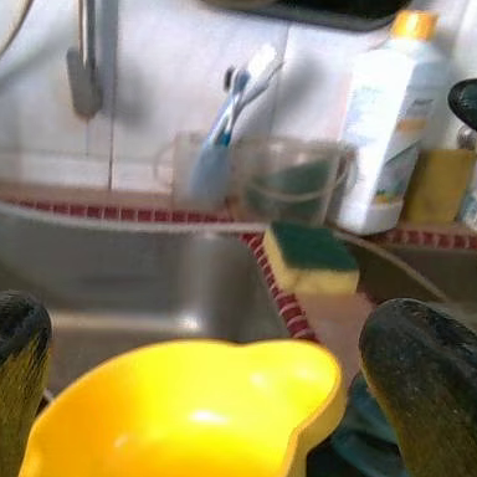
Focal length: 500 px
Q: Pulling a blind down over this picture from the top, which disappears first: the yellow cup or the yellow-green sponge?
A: the yellow-green sponge
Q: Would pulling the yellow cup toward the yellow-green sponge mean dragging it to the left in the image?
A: no
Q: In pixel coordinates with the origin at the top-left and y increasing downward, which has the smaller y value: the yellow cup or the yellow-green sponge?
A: the yellow-green sponge
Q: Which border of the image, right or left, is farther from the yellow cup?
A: right
